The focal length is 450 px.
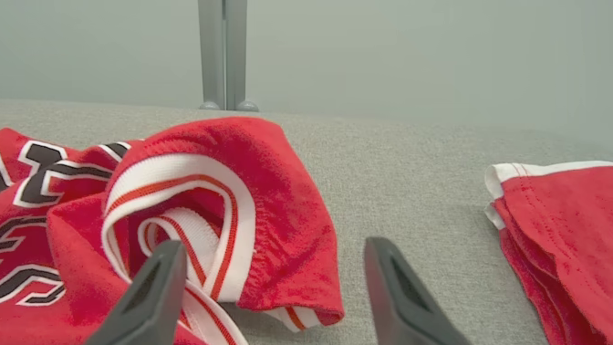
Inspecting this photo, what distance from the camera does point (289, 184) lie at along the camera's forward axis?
18.9 centimetres

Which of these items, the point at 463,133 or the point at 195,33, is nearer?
the point at 463,133

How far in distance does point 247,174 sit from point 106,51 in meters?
0.59

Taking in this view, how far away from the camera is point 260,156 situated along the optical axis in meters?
0.19

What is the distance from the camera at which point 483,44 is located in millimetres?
722

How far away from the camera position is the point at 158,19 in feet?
2.16

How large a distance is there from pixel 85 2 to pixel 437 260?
2.036 ft

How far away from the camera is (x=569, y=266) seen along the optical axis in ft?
0.75

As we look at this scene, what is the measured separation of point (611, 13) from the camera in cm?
71.5

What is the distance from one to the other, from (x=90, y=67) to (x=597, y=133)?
0.86m

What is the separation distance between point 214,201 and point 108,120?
0.23 m

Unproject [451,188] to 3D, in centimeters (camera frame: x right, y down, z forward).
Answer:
(10.1, 1.3, 32.9)

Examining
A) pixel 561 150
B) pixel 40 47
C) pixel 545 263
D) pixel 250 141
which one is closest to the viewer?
pixel 250 141

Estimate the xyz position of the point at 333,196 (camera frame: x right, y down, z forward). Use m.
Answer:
(0.017, 0.017, 0.298)

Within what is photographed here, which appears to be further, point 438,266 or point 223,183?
point 438,266

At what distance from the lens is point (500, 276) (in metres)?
0.25

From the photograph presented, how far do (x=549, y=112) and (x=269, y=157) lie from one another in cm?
74.8

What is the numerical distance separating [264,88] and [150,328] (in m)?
0.68

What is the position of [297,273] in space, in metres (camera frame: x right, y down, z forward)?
(-0.004, 0.044, 0.192)

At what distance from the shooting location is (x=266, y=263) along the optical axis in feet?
0.63

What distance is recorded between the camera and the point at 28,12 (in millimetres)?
637

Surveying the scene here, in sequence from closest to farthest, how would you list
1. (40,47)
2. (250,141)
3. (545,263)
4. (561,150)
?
1. (250,141)
2. (545,263)
3. (561,150)
4. (40,47)

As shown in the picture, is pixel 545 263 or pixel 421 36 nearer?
pixel 545 263
